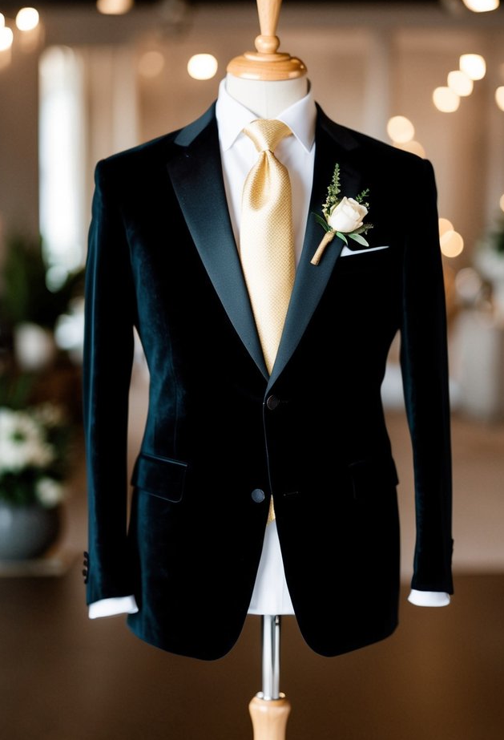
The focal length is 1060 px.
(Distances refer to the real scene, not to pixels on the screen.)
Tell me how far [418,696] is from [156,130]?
865 centimetres

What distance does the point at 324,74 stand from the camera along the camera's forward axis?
33.5 feet

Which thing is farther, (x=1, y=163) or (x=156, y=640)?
(x=1, y=163)

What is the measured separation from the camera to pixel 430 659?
127 inches

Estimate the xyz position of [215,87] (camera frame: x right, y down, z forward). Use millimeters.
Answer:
(-385, -2948, 10997)

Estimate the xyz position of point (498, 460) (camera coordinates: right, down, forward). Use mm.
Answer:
(1605, 588, 6898)

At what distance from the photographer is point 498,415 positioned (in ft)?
27.6

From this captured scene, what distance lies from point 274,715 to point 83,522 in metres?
3.62

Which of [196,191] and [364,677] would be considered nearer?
[196,191]

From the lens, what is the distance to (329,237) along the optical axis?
1.65m

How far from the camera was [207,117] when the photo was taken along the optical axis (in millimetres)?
1761

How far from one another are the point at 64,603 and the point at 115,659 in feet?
1.95

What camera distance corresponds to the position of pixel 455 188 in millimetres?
10463

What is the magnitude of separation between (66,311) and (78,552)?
10.7 feet

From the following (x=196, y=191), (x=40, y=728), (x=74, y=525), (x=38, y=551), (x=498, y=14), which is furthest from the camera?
(x=498, y=14)

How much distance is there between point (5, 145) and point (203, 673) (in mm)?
7908

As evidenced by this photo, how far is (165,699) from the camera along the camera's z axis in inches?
115

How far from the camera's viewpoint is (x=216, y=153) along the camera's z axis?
1.72 m

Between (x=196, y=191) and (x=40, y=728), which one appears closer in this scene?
(x=196, y=191)

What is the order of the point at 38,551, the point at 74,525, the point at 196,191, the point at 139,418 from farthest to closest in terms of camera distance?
the point at 139,418, the point at 74,525, the point at 38,551, the point at 196,191

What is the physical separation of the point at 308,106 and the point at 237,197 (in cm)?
19

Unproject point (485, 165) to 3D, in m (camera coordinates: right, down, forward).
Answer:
(2.32, -2.03, 10.45)

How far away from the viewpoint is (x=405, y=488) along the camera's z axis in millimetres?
5937
